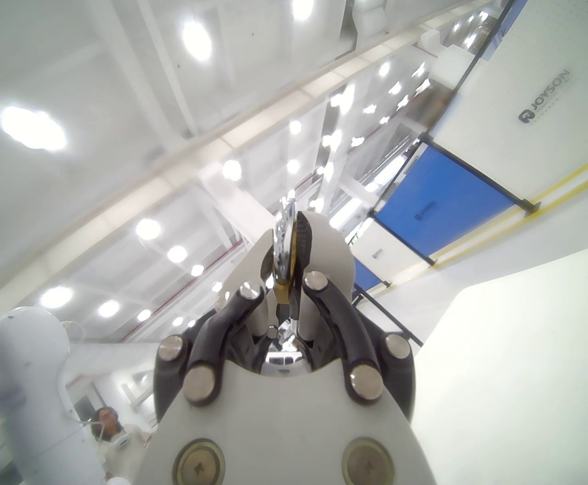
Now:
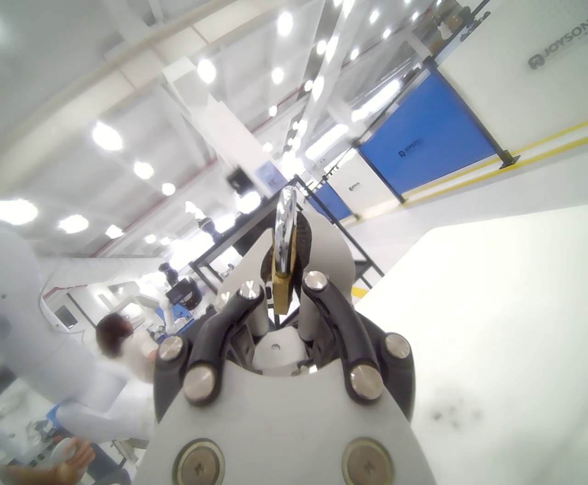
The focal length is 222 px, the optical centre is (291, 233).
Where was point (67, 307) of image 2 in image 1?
[89, 398]
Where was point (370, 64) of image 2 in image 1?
[373, 146]
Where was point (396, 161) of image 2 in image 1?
[415, 225]
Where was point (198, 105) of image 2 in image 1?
[227, 197]
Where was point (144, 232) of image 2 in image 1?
[172, 314]
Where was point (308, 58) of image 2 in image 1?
[318, 150]
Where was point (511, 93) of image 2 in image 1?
[511, 147]
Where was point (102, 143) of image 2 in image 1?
[142, 234]
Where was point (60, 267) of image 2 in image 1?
[88, 354]
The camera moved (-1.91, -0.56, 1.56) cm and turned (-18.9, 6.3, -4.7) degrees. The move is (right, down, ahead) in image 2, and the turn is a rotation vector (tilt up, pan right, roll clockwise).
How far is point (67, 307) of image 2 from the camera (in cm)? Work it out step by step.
In image 1: (89, 398)
Lens distortion: too large to triangulate
Depth ≈ 489.0 cm
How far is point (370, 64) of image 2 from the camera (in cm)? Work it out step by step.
In image 1: (373, 146)
Lens distortion: too large to triangulate
Depth ≈ 580.6 cm
